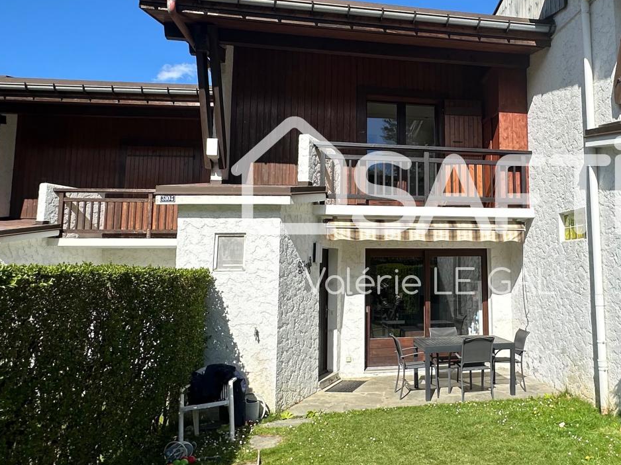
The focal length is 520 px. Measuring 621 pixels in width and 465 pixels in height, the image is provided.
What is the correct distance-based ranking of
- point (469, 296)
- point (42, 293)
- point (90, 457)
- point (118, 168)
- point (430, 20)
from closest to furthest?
point (42, 293) → point (90, 457) → point (430, 20) → point (469, 296) → point (118, 168)

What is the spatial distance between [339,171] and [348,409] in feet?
15.5

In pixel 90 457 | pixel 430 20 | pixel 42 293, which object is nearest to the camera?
pixel 42 293

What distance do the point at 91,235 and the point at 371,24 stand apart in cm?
765

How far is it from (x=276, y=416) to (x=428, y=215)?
4.76 metres

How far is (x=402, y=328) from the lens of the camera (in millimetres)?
12154

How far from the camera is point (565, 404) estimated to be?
8.07 meters

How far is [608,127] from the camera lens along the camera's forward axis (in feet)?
23.6

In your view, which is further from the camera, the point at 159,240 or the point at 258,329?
the point at 159,240

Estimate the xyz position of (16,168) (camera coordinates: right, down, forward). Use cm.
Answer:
(-705, -169, 1503)

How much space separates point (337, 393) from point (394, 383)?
1335mm

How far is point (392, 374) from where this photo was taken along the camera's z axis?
11711 millimetres

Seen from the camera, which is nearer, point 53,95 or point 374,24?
point 374,24

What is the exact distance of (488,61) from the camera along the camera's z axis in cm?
1081

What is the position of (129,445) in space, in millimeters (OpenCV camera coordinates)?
(-1879, 2349, 6537)

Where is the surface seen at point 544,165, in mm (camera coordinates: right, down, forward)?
(4882, -1384, 9885)

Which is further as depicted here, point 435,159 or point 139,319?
point 435,159

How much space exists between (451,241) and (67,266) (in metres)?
7.38

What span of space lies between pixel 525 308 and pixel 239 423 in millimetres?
6161

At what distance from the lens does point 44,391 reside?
4.81 meters

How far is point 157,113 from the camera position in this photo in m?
14.2

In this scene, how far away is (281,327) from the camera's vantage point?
9105mm

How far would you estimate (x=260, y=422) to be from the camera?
868 cm
